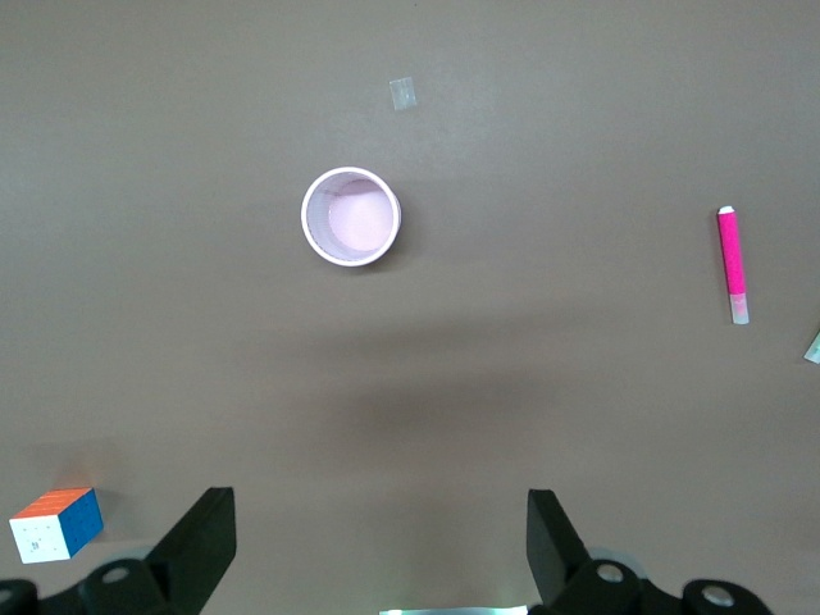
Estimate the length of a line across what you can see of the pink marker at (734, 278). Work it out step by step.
Physical size ≈ 13.3 cm
Edge pixels: (725, 206), (741, 323)
Size in the image = √((741 - 725)² + (323 - 206)²) = 118 px
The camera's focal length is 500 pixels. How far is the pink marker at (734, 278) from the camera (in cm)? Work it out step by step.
Distance = focal length · physical size / size in the image = 500 · 13.3 / 118 = 56.4 cm
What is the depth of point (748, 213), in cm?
53.3
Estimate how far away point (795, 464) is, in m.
0.590
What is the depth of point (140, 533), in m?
0.645
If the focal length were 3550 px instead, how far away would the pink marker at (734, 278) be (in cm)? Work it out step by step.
Distance = focal length · physical size / size in the image = 3550 · 13.3 / 118 = 400.1 cm
